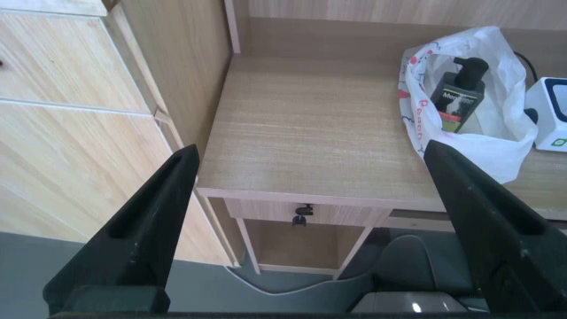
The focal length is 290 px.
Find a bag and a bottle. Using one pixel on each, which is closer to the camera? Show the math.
Bag: pixel (505, 147), depth ≈ 38.6 cm
Bottle: pixel (457, 97), depth ≈ 44.6 cm
Comparison: 38.6 < 44.6
Closer: bag
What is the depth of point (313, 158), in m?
0.481
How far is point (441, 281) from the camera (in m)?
1.056
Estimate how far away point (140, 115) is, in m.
0.379
